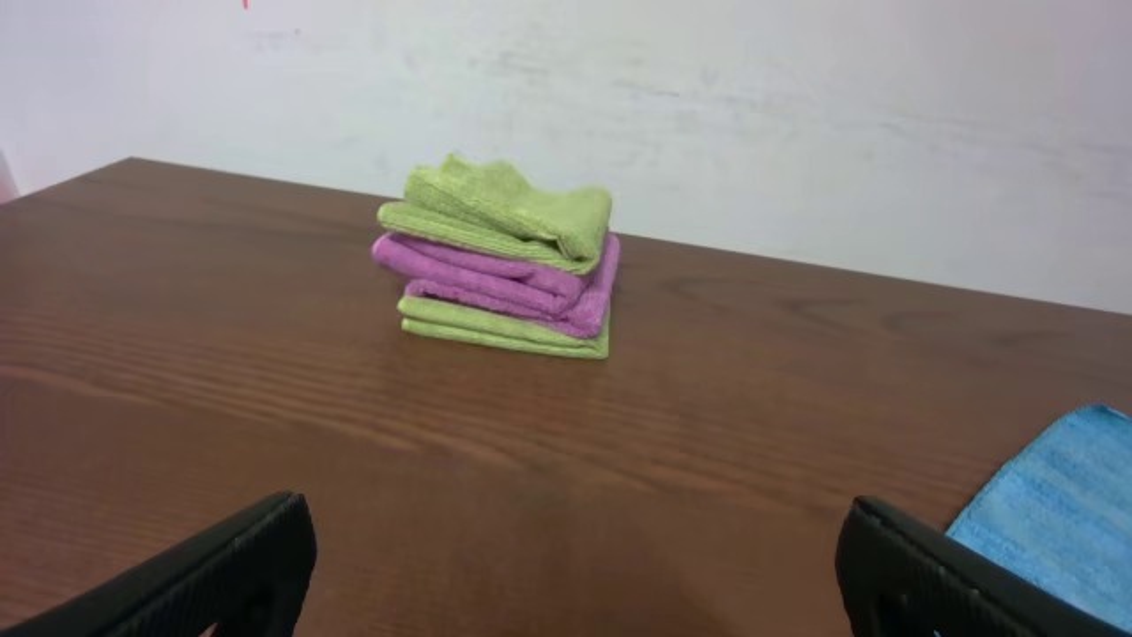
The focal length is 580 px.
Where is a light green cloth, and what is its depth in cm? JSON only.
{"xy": [473, 209], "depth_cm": 38.9}
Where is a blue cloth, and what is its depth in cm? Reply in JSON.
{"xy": [1044, 522], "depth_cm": 33.5}
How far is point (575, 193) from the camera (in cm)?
48.2
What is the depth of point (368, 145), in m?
0.655
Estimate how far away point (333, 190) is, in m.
0.642
